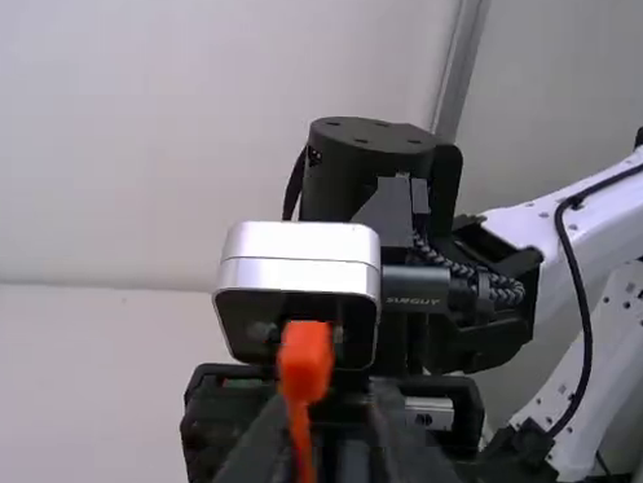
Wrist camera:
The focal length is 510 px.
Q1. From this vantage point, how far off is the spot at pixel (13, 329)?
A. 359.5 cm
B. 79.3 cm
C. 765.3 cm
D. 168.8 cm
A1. B

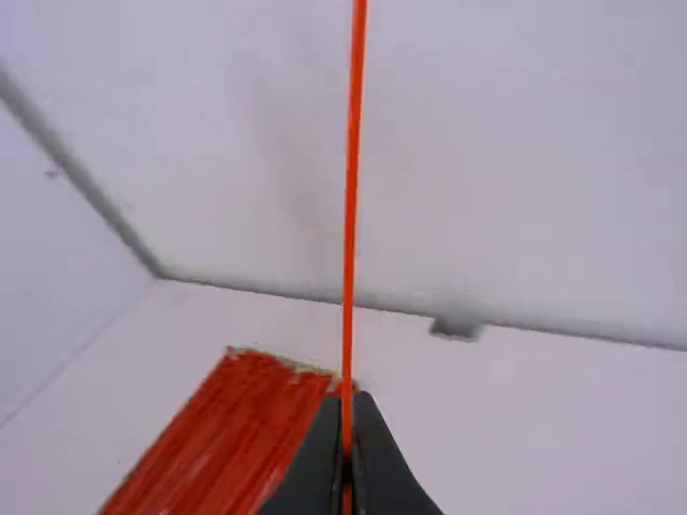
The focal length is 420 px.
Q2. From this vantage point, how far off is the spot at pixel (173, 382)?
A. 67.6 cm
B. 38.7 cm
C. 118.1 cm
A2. A

